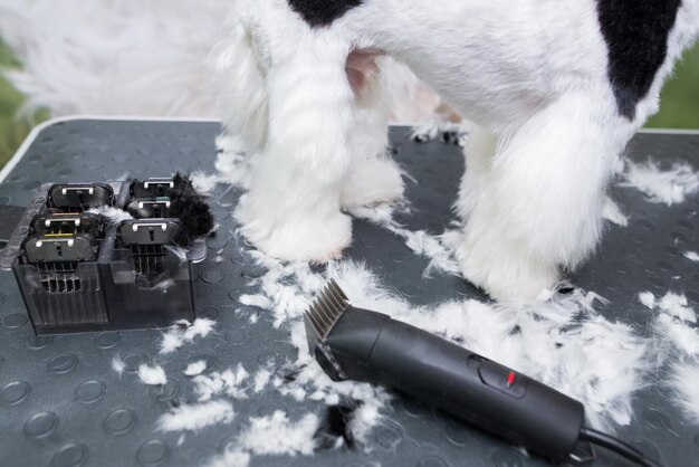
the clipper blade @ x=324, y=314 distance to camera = 463 millimetres
